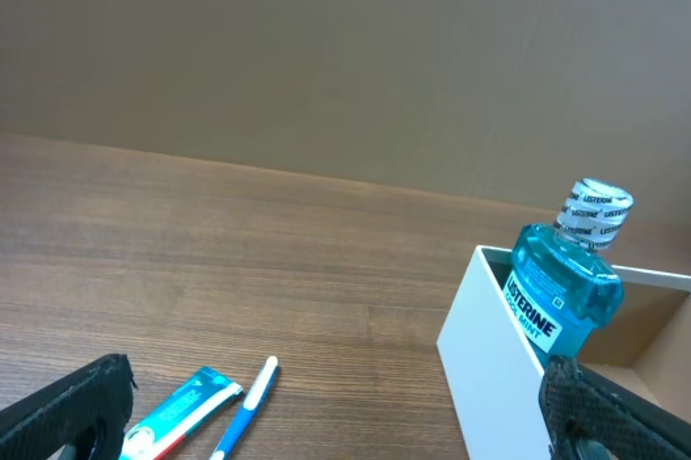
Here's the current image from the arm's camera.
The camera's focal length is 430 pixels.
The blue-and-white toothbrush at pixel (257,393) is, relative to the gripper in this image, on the left.
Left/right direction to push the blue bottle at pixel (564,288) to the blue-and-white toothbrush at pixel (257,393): left.
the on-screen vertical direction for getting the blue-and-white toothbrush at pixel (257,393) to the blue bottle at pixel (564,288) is up
